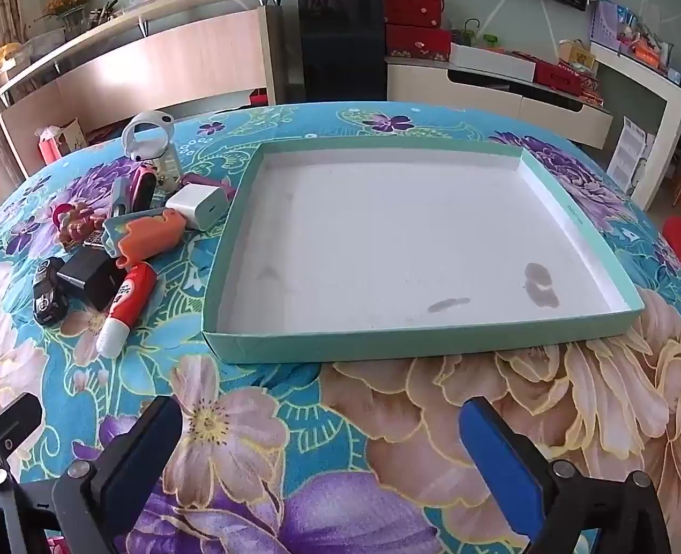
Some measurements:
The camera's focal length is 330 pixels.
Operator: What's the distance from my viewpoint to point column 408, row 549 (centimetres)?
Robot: Approximately 10.8 centimetres
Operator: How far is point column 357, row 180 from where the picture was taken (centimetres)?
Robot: Approximately 30.7 centimetres
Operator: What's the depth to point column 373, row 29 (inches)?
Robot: Approximately 39.6 inches
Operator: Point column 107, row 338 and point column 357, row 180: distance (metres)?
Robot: Approximately 0.252 metres
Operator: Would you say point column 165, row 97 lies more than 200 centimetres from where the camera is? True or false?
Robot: False
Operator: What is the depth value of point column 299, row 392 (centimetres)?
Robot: Approximately 16.6 centimetres
